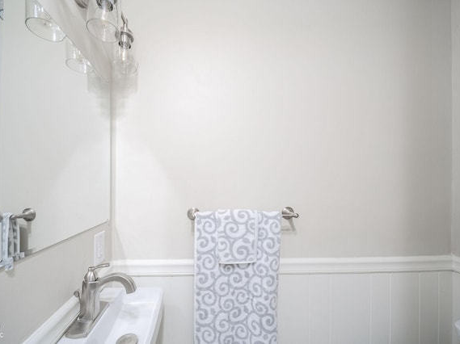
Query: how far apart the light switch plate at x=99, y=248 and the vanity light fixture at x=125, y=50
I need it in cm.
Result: 64.7
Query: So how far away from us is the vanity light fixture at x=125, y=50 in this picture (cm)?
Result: 70.6
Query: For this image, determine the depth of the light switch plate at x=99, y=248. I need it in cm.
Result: 71.0
